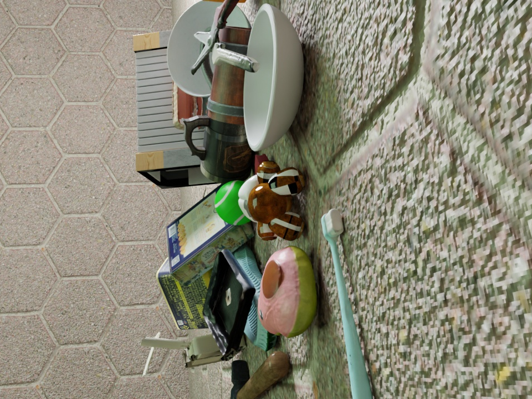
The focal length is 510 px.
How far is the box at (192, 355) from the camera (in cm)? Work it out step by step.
Endpoints: (143, 369), (222, 355)
Physical span: about 14.6 cm
Span in pixels = sqrt((222 - 143)^2 + (369 - 355)^2) = 80 px
Distance = focal length * physical span / span in pixels = 510 * 14.6 / 80 = 93.1 cm
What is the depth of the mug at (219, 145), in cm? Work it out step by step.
Endpoints: (190, 150), (252, 150)
Physical span: about 9.2 cm
Span in pixels = 252 - 190 = 62 px
Distance = focal length * physical span / span in pixels = 510 * 9.2 / 62 = 75.7 cm
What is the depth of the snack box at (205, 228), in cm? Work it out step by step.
Endpoints: (176, 279), (249, 222)
Physical span: about 15.4 cm
Span in pixels = sqrt((249 - 176)^2 + (279 - 222)^2) = 93 px
Distance = focal length * physical span / span in pixels = 510 * 15.4 / 93 = 84.5 cm
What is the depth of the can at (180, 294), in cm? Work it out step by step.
Endpoints: (166, 259), (207, 328)
Physical span: about 14.2 cm
Span in pixels = sqrt((207 - 166)^2 + (328 - 259)^2) = 80 px
Distance = focal length * physical span / span in pixels = 510 * 14.2 / 80 = 90.5 cm
